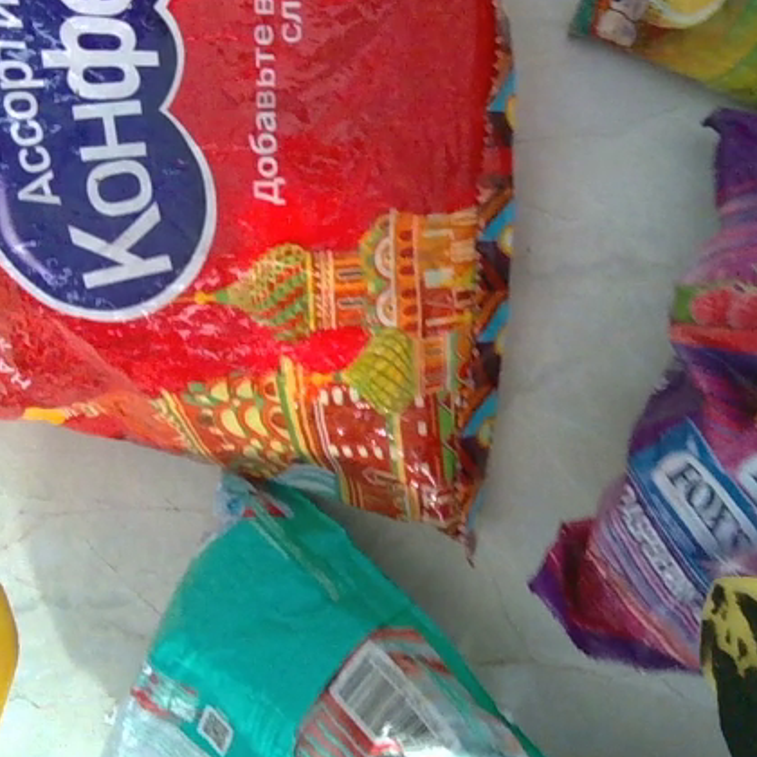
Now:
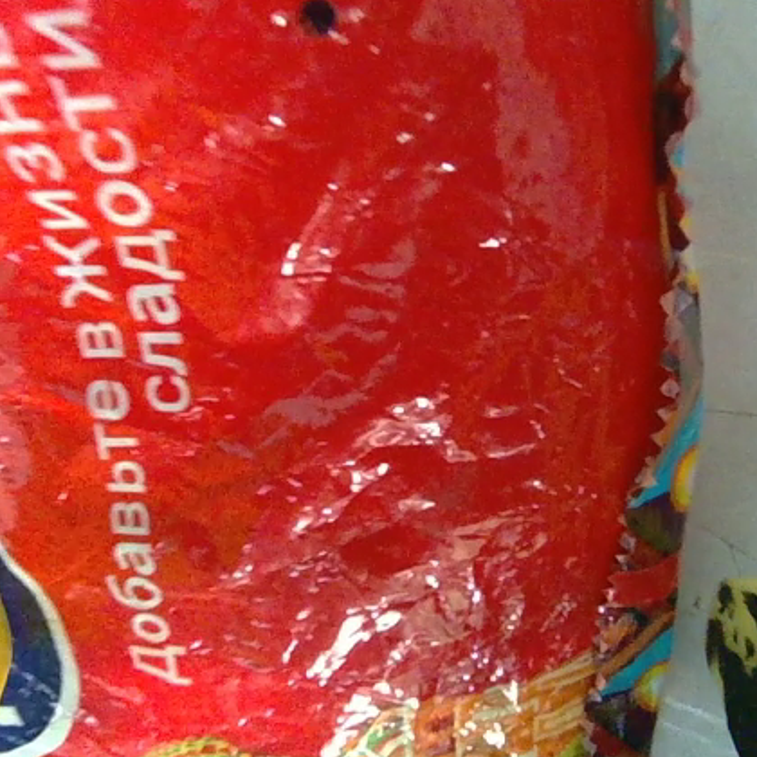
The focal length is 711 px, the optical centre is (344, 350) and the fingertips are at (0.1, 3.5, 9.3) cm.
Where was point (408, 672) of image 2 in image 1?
[392, 195]
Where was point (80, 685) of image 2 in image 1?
[216, 224]
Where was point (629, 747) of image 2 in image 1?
[499, 276]
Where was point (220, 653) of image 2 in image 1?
[303, 179]
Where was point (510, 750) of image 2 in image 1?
[440, 263]
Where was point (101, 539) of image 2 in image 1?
[249, 113]
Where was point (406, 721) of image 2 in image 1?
[391, 225]
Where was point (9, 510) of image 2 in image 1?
[198, 103]
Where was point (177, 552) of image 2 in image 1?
[288, 117]
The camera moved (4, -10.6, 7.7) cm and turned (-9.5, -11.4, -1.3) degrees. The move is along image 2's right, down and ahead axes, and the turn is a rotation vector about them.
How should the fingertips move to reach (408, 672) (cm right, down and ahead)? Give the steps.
Match in image 1: (392, 195)
Lens distortion: small
With the camera's turn undone = (392, 195) rotated by (9.5, 11.4, 1.3) degrees = (550, 60)
Disparity in y = 60 - 672 = -612 px
Pixels from centre = 60 - 350 = -290 px
Depth = (focal length · move down - pixels from centre · move ahead) / disparity = (711 · (-10.6) - (-290) · 7.7) / (-612) = (-7536.6 - (-2233)) / (-612) = -5303.6 / (-612) = 8.7 cm
Right of the camera = (x - centre x) · depth / focal length = (408 - 344) · 8.7 / 711 = 0.8 cm
Down from the camera = (y - centre y) · depth / focal length = (672 - 350) · 8.7 / 711 = 3.9 cm
From the fingertips = (right, down, depth) - fingertips = (0.8, 3.9, 8.7) - (0.1, 3.5, 9.3) = (0.7, 0.4, -0.6) cm
Is that point where the fingertips would close? yes
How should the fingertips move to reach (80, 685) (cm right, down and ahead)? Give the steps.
Match in image 1: (216, 224)
Lens distortion: small
With the camera's turn undone = (216, 224) rotated by (9.5, 11.4, 1.3) degrees = (361, 99)
Disparity in y = 99 - 685 = -586 px
Pixels from centre = 99 - 350 = -251 px
Depth = (focal length · move down - pixels from centre · move ahead) / disparity = (711 · (-10.6) - (-251) · 7.7) / (-586) = (-7536.6 - (-1932.7)) / (-586) = -5603.9 / (-586) = 9.6 cm
Right of the camera = (x - centre x) · depth / focal length = (80 - 344) · 9.6 / 711 = -3.6 cm
Down from the camera = (y - centre y) · depth / focal length = (685 - 350) · 9.6 / 711 = 4.5 cm
From the fingertips = (right, down, depth) - fingertips = (-3.6, 4.5, 9.6) - (0.1, 3.5, 9.3) = (-3.7, 1.0, 0.3) cm
Is that point where the fingertips would close? maybe
